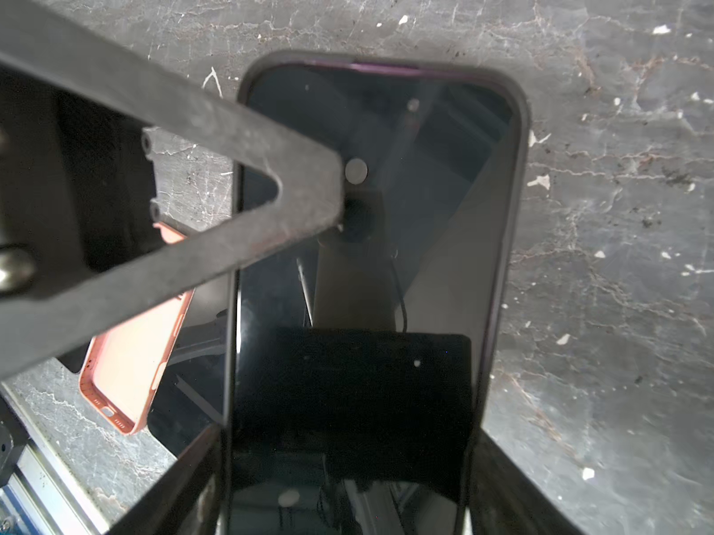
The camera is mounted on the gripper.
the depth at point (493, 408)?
16.8 cm
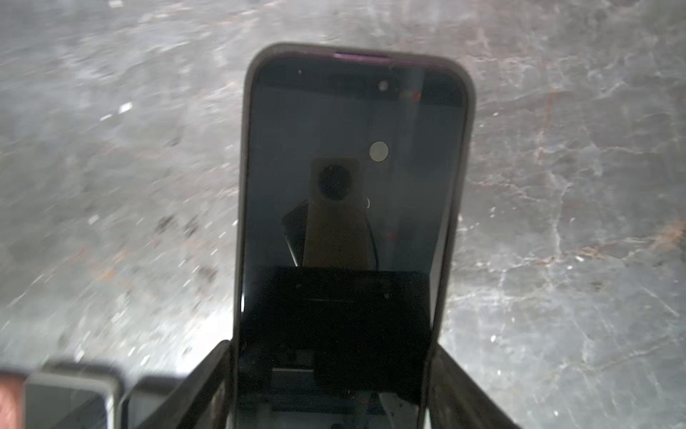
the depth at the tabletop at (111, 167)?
17.2 cm
